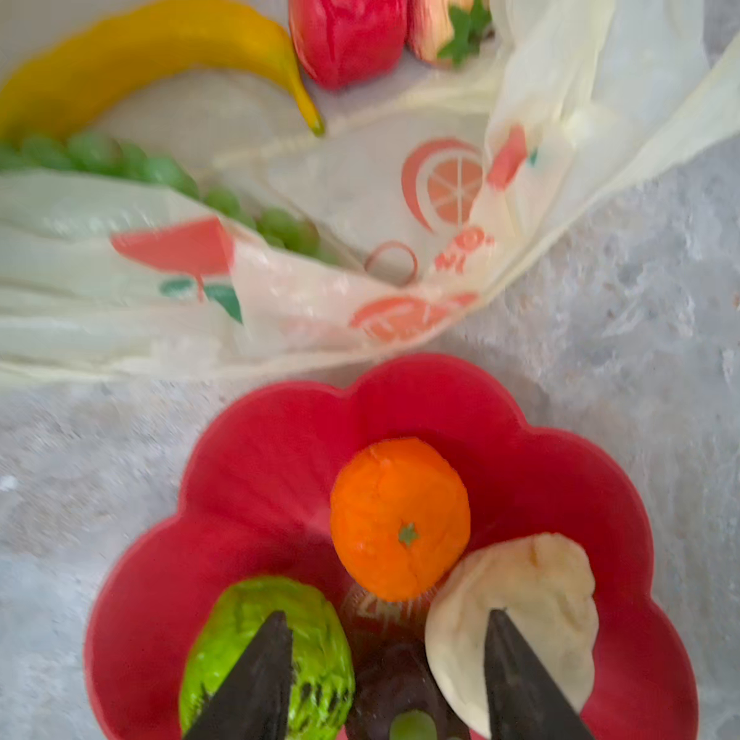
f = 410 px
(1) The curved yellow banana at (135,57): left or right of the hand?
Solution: Left
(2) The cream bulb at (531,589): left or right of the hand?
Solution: Right
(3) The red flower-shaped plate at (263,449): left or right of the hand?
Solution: Left
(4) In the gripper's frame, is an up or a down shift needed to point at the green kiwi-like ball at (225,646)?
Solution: Down
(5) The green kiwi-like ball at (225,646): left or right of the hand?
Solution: Left
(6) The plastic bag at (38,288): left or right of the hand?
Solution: Left
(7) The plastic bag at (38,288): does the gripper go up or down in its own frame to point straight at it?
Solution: Up
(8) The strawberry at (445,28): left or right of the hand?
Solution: Right
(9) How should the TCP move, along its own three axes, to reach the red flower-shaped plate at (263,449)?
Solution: Left by 61 mm, down by 23 mm, forward by 100 mm
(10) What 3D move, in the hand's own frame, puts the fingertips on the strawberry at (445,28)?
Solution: Right by 31 mm, up by 158 mm, forward by 254 mm
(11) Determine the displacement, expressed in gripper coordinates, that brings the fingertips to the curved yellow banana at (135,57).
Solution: Left by 156 mm, up by 143 mm, forward by 244 mm
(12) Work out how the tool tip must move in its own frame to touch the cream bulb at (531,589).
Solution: Right by 56 mm, down by 53 mm, forward by 53 mm
